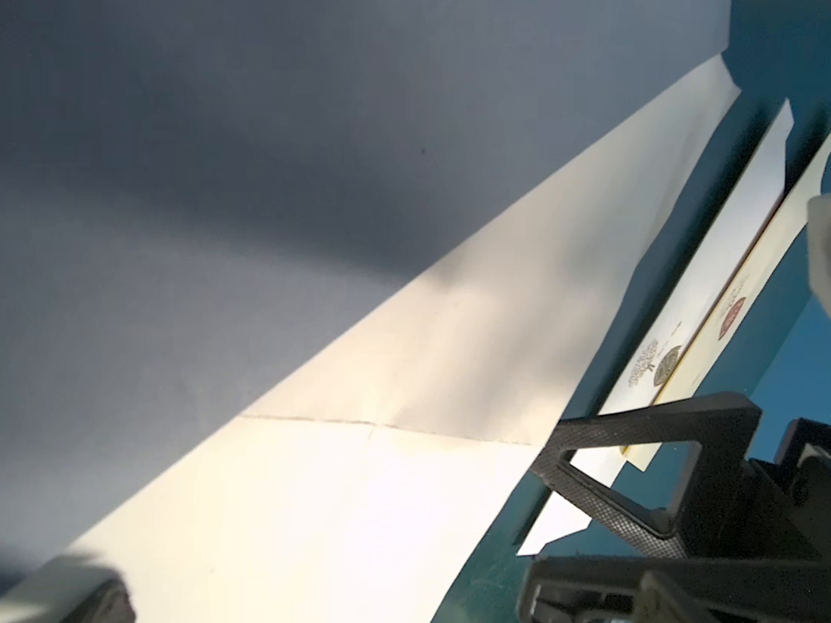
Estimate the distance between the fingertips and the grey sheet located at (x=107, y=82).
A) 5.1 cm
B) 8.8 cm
B
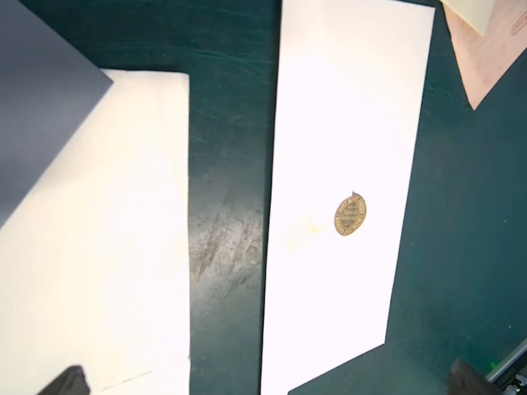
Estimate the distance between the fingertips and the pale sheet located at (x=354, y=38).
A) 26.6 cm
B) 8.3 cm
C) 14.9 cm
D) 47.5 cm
C
